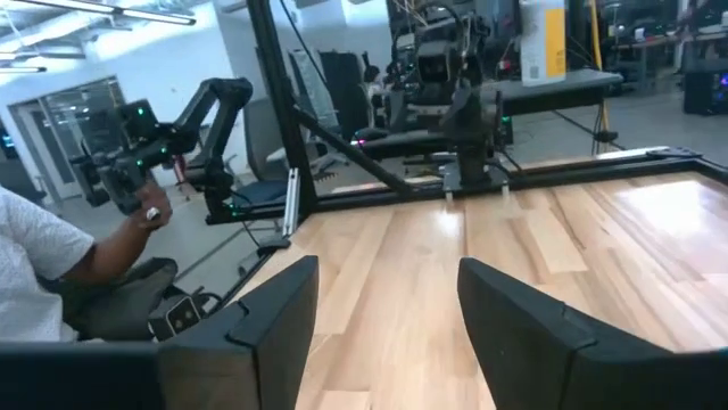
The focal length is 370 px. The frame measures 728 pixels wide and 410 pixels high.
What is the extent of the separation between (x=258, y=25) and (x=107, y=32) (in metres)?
4.773

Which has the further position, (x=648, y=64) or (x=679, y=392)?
(x=648, y=64)

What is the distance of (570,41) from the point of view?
3.693 feet

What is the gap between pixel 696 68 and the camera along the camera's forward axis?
3506mm

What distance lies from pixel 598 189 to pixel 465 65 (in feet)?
1.163

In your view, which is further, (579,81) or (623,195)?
(579,81)

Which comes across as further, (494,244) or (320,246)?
(320,246)

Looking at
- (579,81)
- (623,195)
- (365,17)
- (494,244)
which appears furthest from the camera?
(365,17)

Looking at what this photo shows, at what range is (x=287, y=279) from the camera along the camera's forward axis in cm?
8.7

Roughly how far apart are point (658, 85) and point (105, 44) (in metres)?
6.458

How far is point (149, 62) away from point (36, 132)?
63.65 inches

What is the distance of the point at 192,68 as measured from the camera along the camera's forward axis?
439.5cm

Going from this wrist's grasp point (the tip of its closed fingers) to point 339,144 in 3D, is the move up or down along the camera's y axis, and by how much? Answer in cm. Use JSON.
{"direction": "up", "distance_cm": 15.1}

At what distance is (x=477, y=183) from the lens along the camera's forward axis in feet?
2.423

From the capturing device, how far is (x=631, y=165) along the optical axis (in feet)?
2.245

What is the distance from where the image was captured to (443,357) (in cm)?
35.7

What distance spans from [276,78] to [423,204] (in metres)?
0.396

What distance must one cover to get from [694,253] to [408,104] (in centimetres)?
39.1

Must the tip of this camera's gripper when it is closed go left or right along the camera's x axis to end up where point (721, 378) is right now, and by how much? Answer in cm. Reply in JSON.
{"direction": "right", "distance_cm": 2.6}

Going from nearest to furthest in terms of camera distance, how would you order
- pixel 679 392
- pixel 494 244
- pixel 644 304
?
1. pixel 679 392
2. pixel 644 304
3. pixel 494 244

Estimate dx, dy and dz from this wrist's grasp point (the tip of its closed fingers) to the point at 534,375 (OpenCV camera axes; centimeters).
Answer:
(2.2, 1.3, -4.1)

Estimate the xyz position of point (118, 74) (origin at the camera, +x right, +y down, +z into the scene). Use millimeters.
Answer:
(-2895, -1574, 4370)

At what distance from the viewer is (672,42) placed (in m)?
4.007

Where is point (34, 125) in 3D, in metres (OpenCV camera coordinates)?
(-3.905, -0.961, 4.370)

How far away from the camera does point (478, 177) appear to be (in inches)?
29.43

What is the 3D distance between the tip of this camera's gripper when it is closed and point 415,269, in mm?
420

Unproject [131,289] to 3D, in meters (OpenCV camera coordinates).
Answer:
(-0.589, 0.215, 0.939)
